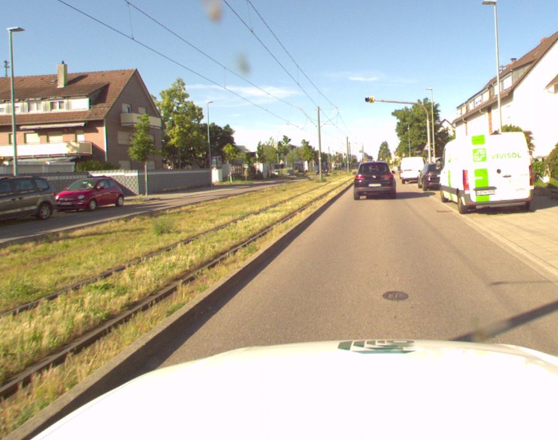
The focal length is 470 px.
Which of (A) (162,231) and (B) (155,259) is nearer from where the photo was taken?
(B) (155,259)

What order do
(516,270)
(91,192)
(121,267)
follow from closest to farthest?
1. (516,270)
2. (121,267)
3. (91,192)

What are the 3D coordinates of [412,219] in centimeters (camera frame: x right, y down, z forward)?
(371, -1, 1243)

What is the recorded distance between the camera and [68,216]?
2182cm

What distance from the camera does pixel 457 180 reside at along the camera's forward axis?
12974 millimetres

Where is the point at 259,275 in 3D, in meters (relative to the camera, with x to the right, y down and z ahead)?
(-0.21, 0.75, 6.95)

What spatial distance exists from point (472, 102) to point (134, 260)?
52.2 m

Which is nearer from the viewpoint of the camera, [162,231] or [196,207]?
[162,231]

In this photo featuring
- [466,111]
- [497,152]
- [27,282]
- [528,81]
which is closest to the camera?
[27,282]

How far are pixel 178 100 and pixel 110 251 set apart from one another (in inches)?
2365

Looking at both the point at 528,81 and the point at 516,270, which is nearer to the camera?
the point at 516,270

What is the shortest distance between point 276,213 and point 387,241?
21.8 feet

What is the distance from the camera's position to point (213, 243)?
10.3 m

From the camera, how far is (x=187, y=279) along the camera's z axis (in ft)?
23.7

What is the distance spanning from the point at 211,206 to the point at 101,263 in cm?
1166

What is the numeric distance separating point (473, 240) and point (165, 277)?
5.52 meters

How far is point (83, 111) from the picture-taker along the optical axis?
147 ft

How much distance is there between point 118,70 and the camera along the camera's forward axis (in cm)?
4838

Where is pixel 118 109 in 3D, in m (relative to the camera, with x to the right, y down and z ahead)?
(-14.34, -10.27, 46.10)

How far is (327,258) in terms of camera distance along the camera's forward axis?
7809mm

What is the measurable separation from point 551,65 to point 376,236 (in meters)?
34.1

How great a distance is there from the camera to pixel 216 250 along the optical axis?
9182mm

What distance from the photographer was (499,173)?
38.8 feet
